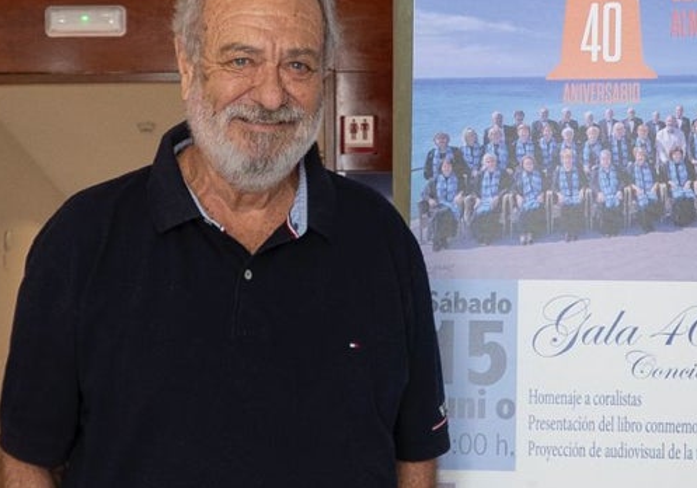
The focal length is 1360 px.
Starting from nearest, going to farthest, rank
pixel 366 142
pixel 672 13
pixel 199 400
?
pixel 199 400
pixel 672 13
pixel 366 142

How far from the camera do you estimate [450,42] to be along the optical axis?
2.18 meters

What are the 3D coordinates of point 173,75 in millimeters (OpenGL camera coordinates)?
(-782, 750, -6258)

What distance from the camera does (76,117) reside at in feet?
30.1

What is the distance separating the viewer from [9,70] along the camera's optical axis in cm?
640

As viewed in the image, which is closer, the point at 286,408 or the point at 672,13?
the point at 286,408

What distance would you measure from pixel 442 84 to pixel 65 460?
832mm

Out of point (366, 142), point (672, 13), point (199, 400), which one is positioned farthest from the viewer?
point (366, 142)

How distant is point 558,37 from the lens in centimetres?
214

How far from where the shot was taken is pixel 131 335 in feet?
5.85

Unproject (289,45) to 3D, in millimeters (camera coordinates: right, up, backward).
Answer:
(-79, 267, -1890)

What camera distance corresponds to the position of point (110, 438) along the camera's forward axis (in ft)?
5.85

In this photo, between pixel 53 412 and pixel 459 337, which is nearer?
pixel 53 412

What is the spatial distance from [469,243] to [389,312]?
30 centimetres

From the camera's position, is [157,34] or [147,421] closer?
[147,421]

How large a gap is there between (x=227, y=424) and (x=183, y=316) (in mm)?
155

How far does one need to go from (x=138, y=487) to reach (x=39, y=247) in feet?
1.12

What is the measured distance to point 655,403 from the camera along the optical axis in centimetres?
209

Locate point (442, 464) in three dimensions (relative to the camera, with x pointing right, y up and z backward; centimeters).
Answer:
(15, -35, -215)

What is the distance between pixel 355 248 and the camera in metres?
1.92

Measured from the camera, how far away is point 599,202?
213 centimetres

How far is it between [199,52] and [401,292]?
44 cm

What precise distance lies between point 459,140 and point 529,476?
543mm
